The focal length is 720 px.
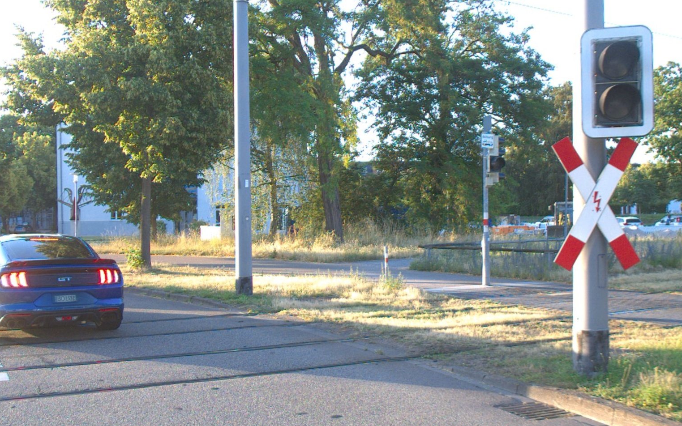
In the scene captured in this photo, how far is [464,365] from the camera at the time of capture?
7.60 m

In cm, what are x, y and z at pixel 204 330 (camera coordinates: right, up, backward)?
(-192, -159, -1013)

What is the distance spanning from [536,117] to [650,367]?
28.7 meters

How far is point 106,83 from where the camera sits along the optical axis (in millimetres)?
17364

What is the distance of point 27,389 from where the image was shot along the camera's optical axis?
667cm

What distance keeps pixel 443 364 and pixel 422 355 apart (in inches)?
25.5

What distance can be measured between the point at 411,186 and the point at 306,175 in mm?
5707

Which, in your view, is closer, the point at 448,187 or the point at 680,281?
the point at 680,281

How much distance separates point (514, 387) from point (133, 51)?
523 inches

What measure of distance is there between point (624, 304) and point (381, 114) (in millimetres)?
21402

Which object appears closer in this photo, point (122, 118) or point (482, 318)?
point (482, 318)

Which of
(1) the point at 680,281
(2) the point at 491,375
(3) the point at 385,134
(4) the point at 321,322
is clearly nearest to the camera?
(2) the point at 491,375

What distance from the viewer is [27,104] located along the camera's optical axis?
20845 millimetres

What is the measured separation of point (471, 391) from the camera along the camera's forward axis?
663 centimetres

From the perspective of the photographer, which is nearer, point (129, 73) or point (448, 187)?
point (129, 73)

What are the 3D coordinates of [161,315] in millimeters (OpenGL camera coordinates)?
(-2988, -1623, -11971)

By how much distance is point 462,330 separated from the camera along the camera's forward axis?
10.0 meters

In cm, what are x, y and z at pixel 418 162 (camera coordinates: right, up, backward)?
(354, 218, -3296)

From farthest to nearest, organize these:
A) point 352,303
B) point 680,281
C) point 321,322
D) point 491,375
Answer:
point 680,281 → point 352,303 → point 321,322 → point 491,375

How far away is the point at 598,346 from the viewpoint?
873cm

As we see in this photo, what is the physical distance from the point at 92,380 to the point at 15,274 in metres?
2.59

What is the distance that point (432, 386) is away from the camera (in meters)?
6.86

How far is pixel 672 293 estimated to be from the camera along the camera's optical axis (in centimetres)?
1481
